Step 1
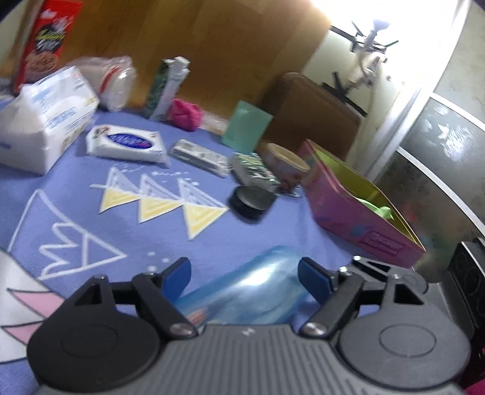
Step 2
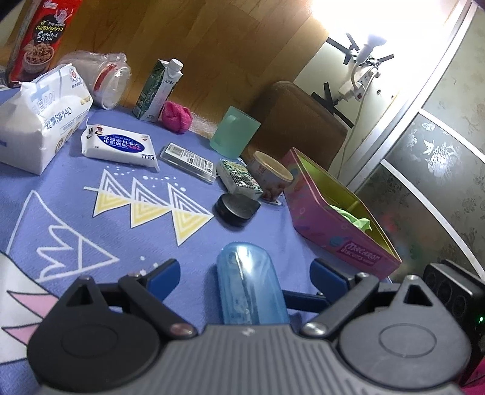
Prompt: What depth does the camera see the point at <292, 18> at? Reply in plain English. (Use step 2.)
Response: 395 millimeters, roughly.

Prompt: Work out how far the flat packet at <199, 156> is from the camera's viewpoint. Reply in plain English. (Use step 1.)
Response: Its depth is about 302 millimeters.

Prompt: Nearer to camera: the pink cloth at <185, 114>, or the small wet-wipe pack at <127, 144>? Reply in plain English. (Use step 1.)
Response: The small wet-wipe pack, I think.

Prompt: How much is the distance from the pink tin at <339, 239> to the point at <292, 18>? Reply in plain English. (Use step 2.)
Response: Straight line: 517 millimeters.

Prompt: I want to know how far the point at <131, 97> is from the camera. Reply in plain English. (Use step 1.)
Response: Around 389 millimeters.

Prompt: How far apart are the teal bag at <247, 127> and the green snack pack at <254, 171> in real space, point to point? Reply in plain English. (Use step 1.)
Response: Close to 157 millimeters.

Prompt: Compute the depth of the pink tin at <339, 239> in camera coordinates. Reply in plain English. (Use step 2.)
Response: The camera is 372 millimeters from the pink tin at <339, 239>.

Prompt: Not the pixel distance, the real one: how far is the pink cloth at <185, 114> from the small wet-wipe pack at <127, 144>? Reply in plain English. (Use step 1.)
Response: Best guess: 192 millimeters.

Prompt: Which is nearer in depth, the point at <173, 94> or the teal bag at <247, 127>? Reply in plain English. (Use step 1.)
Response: The point at <173, 94> is closer.

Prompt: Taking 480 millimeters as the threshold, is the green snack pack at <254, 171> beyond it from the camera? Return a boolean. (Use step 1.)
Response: false

